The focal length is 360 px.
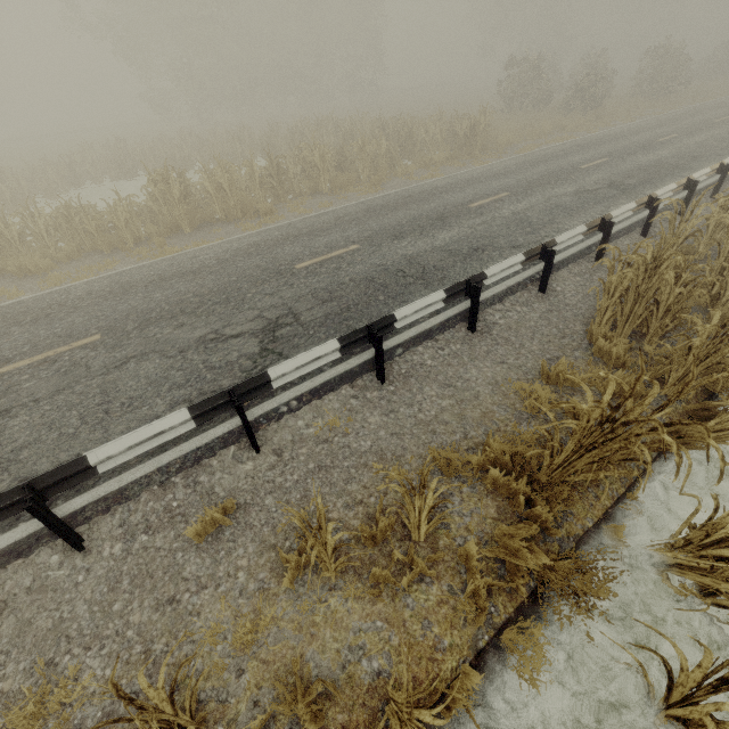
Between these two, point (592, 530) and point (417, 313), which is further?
point (417, 313)

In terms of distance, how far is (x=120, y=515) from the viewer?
413cm

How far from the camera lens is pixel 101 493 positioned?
13.9 ft

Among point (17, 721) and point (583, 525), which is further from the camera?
point (583, 525)

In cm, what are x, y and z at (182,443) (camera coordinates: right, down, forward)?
(-235, 102, 472)

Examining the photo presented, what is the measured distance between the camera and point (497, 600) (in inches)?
131

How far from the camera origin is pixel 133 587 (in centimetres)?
356

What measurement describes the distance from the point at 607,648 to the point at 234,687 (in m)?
3.41

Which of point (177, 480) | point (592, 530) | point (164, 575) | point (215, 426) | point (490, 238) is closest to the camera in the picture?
point (164, 575)

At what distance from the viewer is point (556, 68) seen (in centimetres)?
3127

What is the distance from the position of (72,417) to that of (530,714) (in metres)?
6.33

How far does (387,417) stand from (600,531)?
8.79 feet

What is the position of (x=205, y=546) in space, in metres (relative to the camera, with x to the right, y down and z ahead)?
(-1.66, 1.90, 3.82)

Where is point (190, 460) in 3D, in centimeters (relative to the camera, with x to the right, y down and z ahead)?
(-219, 121, 459)

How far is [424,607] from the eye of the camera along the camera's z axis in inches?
128

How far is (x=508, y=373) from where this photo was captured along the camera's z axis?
5508 mm

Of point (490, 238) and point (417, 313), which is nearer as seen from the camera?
point (417, 313)

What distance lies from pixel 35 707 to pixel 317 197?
14.5 meters

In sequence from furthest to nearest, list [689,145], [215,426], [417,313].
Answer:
[689,145] > [417,313] > [215,426]

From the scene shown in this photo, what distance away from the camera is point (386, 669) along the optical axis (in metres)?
2.96
